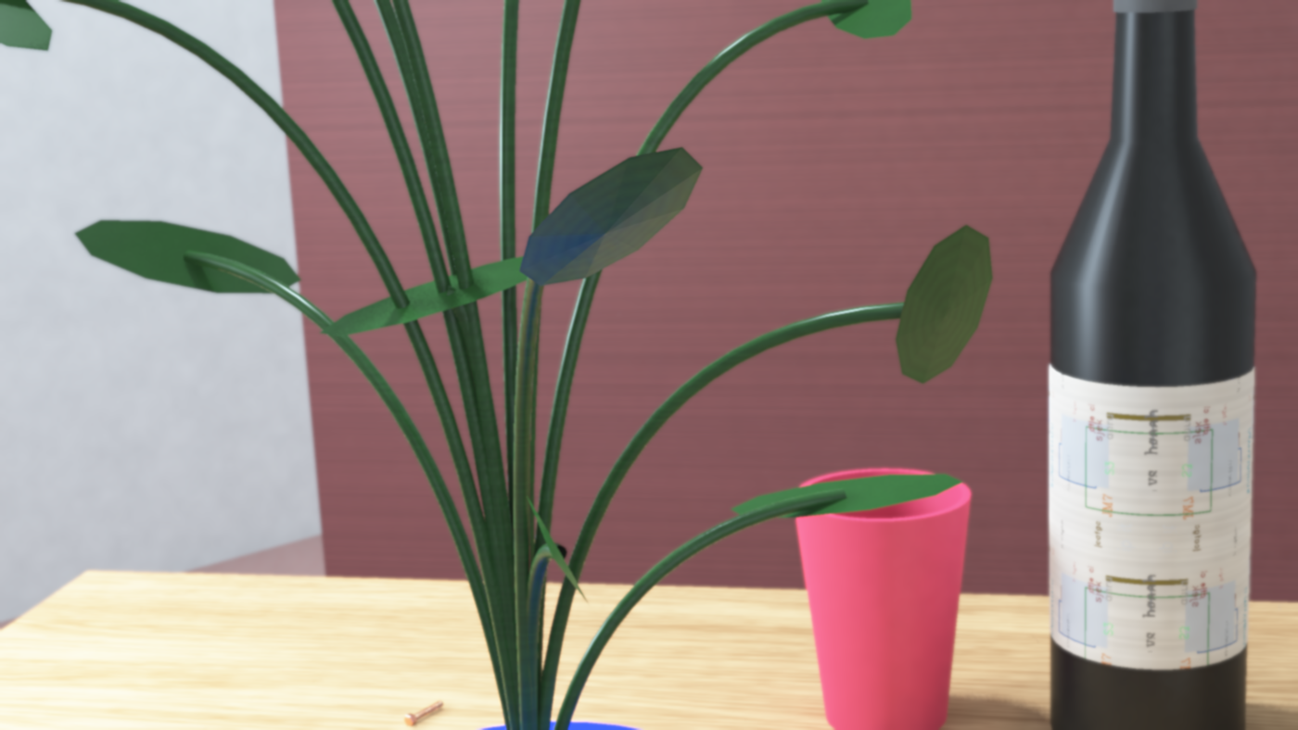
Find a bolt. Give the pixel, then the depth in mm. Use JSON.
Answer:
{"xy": [423, 712], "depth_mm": 810}

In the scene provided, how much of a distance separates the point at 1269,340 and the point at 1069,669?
0.531m

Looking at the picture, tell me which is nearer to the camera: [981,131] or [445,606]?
[445,606]

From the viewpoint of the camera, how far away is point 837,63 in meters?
1.223

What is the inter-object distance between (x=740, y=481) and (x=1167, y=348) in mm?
626

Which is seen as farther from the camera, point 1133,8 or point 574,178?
point 574,178

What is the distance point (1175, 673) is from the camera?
0.724m

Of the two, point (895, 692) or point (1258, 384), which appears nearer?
point (895, 692)

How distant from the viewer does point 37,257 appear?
3495 mm

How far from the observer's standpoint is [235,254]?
57.1 cm

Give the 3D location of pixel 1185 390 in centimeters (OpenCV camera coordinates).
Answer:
(19.6, 0.9, 69.9)

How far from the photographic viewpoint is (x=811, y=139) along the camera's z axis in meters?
1.238

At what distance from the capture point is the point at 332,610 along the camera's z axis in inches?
37.28

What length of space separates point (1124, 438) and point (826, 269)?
559 mm

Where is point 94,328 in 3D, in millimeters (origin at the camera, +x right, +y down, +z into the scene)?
(-1041, -69, 3587)

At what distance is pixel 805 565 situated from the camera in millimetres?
769

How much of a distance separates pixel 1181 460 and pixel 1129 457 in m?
0.019

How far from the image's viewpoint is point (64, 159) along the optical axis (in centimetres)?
350.2
